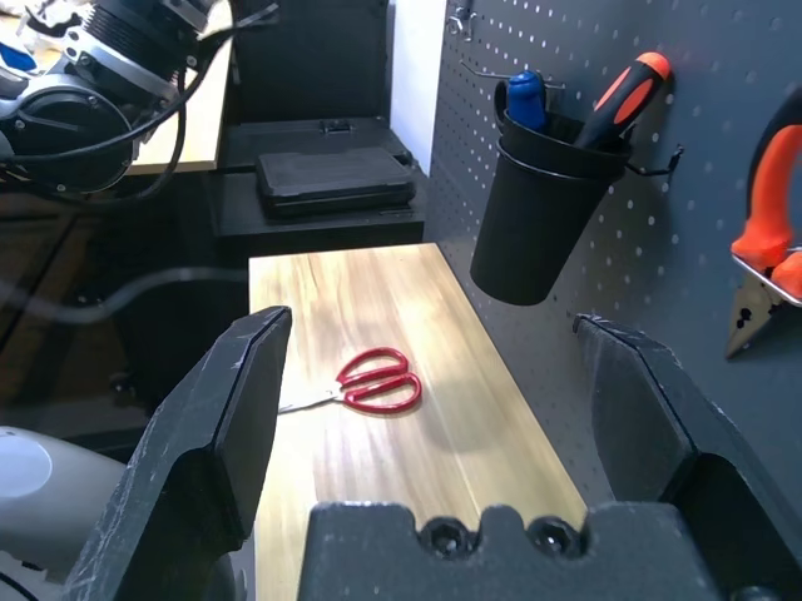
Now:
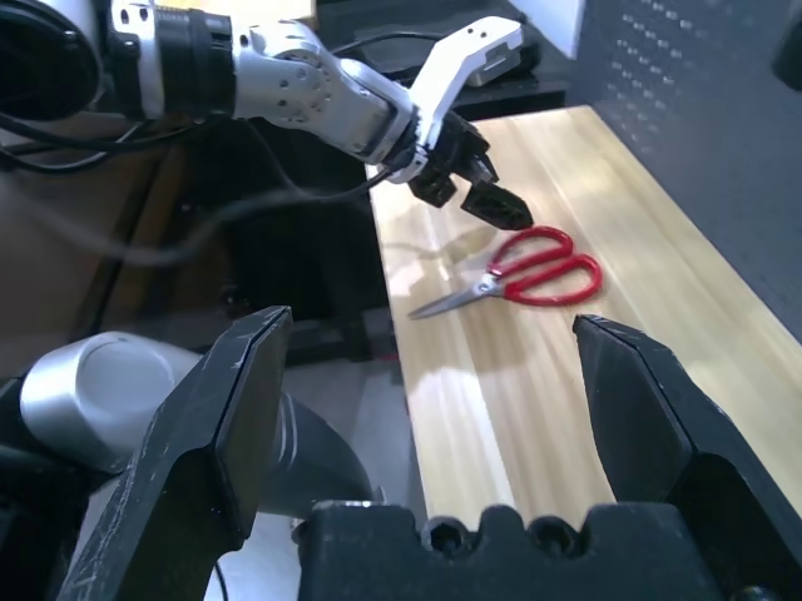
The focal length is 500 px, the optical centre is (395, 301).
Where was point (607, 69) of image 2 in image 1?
[444, 218]
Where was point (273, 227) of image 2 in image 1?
[168, 320]
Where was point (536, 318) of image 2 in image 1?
[366, 424]
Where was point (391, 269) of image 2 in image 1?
hidden
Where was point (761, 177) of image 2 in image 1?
[525, 317]
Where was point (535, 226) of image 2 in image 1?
[379, 346]
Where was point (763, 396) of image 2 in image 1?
[518, 478]
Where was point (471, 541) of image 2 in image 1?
on the gripper
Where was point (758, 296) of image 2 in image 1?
[530, 402]
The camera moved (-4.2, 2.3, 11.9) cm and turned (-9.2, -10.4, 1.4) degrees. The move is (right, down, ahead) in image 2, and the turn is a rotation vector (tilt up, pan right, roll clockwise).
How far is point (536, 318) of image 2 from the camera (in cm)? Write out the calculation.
In image 1: (366, 424)
Lens distortion: small
Corrected for the turn = (366, 424) rotated by (9.2, 10.4, -1.4) degrees = (459, 341)
Disparity in x = 459 - 536 = -77 px
Pixels from centre = 459 - 395 = 64 px
Depth = (focal length × move right - pixels from centre × move ahead) / disparity = (500 × (-4.2) - 64 × 11.9) / (-77) = (-2100 - 761.6) / (-77) = -2861.6 / (-77) = 37.2 cm
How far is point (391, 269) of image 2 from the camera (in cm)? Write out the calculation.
In image 1: hidden, so can't triangulate
Estimated depth ≈ 41.7 cm
